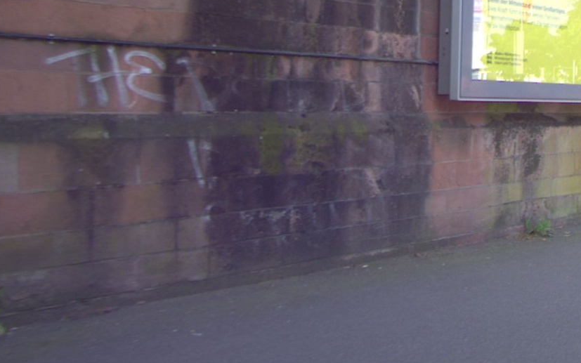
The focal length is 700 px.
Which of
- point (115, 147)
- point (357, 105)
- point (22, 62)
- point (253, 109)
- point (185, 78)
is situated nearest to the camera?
point (22, 62)

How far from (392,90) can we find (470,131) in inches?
37.8

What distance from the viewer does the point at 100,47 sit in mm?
4445

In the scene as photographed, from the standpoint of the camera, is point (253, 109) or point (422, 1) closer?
point (253, 109)

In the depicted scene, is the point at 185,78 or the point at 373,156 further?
the point at 373,156

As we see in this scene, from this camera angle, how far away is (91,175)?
4453 millimetres

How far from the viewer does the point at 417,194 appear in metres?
5.98

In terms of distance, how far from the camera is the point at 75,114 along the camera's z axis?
442 centimetres

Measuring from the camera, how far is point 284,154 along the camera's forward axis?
5203 millimetres

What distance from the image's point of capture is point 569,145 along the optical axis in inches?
283

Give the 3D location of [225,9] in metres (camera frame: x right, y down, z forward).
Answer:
(-0.45, -1.16, 4.88)

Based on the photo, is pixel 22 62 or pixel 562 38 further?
pixel 562 38

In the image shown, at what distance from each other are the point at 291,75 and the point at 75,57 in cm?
156

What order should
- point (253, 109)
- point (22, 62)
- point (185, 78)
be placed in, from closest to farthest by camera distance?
point (22, 62) < point (185, 78) < point (253, 109)

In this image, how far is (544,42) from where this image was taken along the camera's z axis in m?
6.53

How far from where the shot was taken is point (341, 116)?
18.1ft

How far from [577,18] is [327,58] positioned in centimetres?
306

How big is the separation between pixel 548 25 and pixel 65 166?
463 centimetres

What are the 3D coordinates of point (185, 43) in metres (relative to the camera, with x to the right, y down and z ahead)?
(-0.69, -0.90, 4.75)

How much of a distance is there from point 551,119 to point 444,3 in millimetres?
1953

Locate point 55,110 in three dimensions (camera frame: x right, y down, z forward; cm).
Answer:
(-139, -42, 439)

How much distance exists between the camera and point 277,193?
5202mm

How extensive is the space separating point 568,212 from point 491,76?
204 cm
